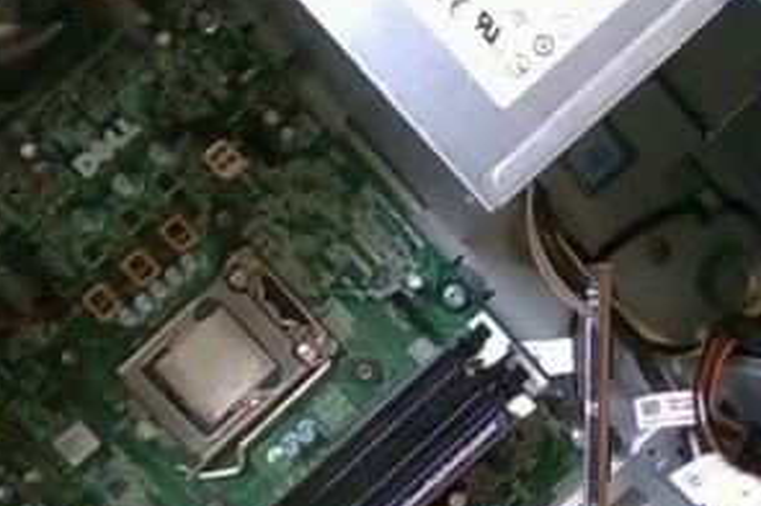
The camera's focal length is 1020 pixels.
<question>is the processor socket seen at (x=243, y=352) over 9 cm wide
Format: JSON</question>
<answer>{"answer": false}</answer>
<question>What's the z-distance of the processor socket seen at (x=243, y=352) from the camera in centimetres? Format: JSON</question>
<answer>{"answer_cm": 37.0}</answer>
